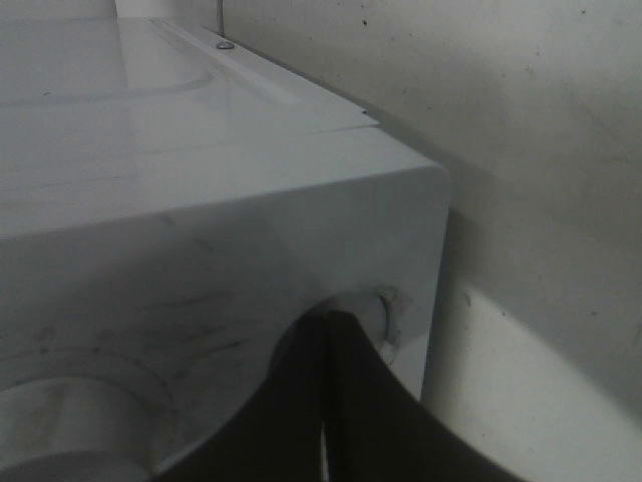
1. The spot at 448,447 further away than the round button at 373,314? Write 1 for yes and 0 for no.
0
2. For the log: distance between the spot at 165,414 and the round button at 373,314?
2 inches
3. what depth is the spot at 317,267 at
4 inches
